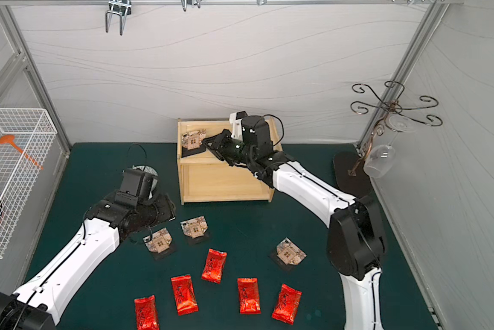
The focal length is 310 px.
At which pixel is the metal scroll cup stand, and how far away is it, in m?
(359, 107), 0.877 m
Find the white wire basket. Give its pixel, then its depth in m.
(0, 155), 0.774 m
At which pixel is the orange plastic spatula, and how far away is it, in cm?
(6, 138), 79.9 cm
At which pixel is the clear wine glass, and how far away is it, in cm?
(379, 154), 91.8 cm
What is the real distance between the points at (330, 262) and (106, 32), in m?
0.715
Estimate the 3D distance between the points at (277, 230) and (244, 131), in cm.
42.3
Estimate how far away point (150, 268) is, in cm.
93.2
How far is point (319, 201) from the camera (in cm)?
59.6
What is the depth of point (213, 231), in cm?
100.3
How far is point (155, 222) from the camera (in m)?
0.747
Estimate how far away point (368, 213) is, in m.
0.553
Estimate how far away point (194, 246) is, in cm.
96.9
